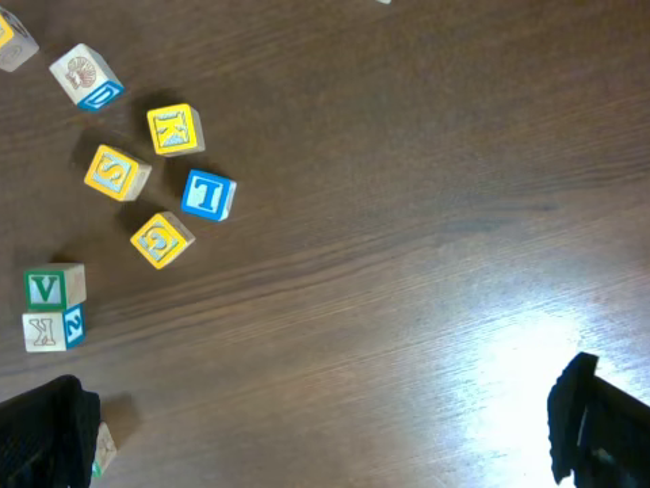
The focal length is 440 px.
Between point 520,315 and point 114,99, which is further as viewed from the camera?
point 520,315

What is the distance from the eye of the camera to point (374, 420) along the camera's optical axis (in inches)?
14.64

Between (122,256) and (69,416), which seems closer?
(69,416)

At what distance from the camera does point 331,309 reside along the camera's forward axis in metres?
0.36

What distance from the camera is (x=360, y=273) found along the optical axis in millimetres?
355

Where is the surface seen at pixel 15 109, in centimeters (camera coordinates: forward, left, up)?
(32.1, 23.7, 10.3)

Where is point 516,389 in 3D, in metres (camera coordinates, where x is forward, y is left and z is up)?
(0.377, -0.161, -0.122)

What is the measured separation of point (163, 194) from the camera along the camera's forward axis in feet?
1.10

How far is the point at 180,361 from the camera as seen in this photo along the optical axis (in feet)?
1.16

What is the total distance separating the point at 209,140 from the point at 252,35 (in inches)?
3.33

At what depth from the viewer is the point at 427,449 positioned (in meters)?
0.38

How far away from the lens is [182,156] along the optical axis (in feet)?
1.09

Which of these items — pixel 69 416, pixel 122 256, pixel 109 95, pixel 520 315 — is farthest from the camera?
pixel 520 315

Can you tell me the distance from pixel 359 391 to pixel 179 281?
0.17 metres

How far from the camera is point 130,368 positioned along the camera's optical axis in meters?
0.35

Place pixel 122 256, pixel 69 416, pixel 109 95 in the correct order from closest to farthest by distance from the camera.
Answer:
pixel 69 416
pixel 109 95
pixel 122 256

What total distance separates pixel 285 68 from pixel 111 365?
27.5cm

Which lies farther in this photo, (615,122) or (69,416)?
(615,122)

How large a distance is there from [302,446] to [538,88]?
13.59 inches

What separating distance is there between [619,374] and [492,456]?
127 mm

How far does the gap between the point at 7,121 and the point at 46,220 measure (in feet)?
0.26

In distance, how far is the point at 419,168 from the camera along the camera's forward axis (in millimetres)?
348

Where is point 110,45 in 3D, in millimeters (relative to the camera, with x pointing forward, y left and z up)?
(320, 162, 150)
